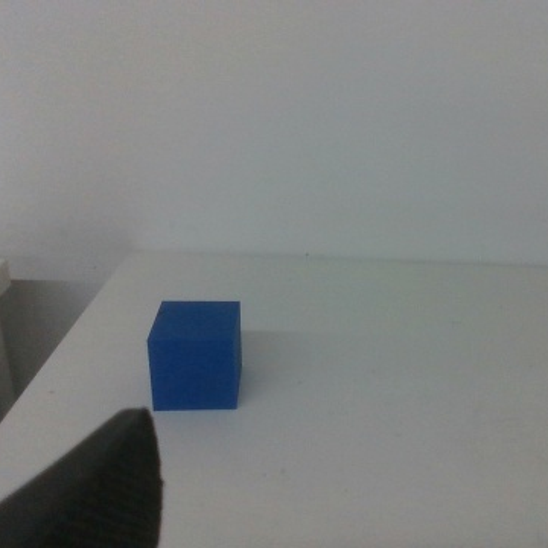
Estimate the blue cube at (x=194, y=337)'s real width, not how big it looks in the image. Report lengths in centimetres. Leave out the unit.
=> 5.5
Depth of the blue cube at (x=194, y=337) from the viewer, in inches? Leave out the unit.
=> 16.5
